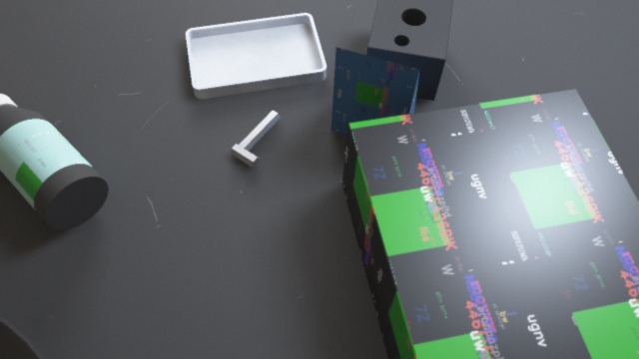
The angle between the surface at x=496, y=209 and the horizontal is 0°.
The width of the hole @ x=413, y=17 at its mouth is 0.021 m.
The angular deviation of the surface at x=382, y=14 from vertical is 90°.
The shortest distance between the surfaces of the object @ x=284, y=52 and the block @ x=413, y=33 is 0.033 m.
